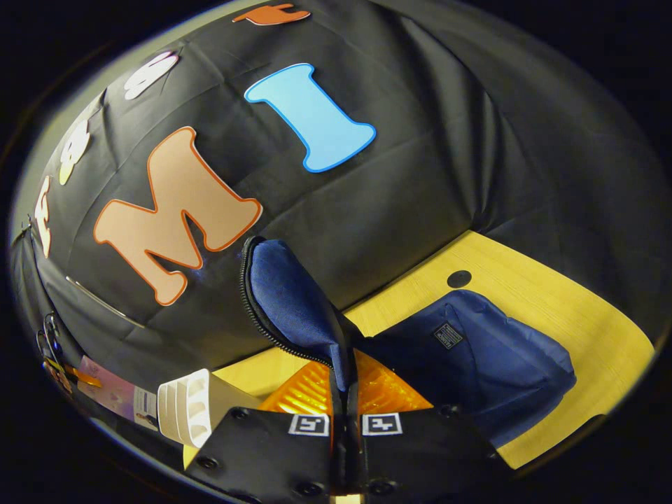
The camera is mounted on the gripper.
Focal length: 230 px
The distance from the camera to the spot at column 394, row 177 is 40 cm.
The distance from the camera to the spot at column 335, row 223 is 42 cm.
The distance from the camera to the spot at column 529, row 308 is 24 cm.
The distance from the camera to the spot at column 255, row 179 is 36 cm.
The distance from the camera to the spot at column 351, row 169 is 38 cm.
The distance from the camera to the spot at column 317, row 365 is 11 cm.
The spot at column 337, row 128 sits 35 cm from the camera.
The 3D distance between the spot at column 394, row 177 and the spot at column 317, row 365 comes to 40 cm.
